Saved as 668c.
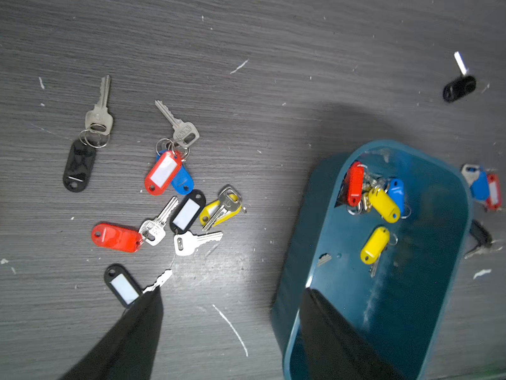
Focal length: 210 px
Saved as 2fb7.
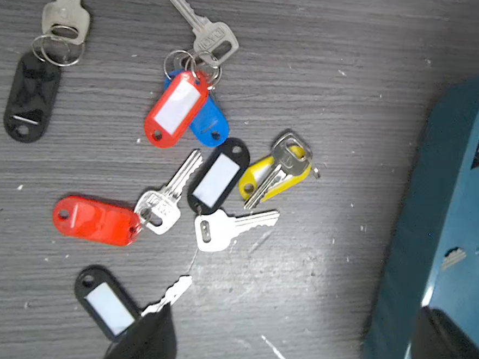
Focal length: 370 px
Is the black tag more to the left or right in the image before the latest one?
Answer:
left
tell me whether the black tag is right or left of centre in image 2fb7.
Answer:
left
